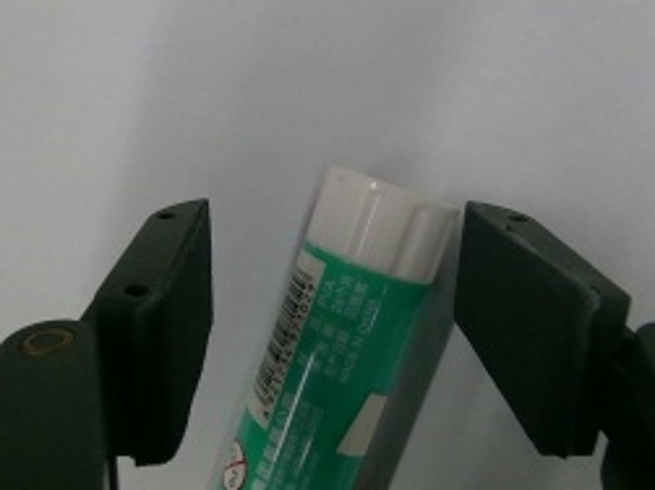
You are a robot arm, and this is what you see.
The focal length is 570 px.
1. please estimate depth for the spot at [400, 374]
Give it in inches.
Roughly 4.8 in from the viewpoint.
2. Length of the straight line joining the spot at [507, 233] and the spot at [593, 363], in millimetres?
About 23 mm, straight-line.
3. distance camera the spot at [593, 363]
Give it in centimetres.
I'd estimate 7.3 cm.
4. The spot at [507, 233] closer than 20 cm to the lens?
Yes.
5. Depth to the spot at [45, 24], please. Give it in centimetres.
Depth: 13.7 cm.
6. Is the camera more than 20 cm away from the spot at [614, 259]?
No.
